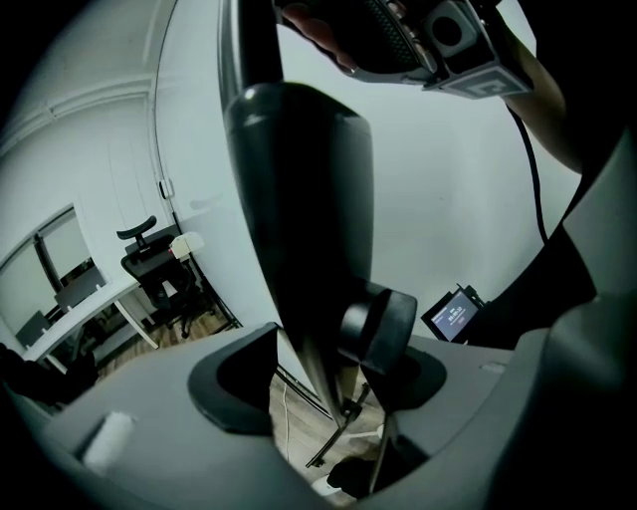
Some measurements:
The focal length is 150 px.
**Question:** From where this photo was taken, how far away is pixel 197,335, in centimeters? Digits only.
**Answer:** 122.5

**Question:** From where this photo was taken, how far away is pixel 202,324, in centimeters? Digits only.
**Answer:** 135.8

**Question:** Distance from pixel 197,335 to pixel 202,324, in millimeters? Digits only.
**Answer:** 152

